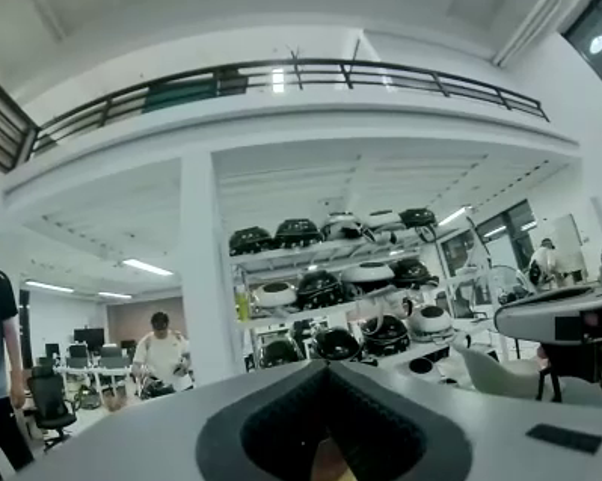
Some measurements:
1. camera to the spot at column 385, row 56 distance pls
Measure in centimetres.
252.5 centimetres
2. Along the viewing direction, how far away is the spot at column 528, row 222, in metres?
3.315 metres
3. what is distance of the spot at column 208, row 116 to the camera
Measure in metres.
1.556 metres
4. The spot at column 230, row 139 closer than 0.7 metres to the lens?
No
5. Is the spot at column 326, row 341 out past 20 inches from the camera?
Yes
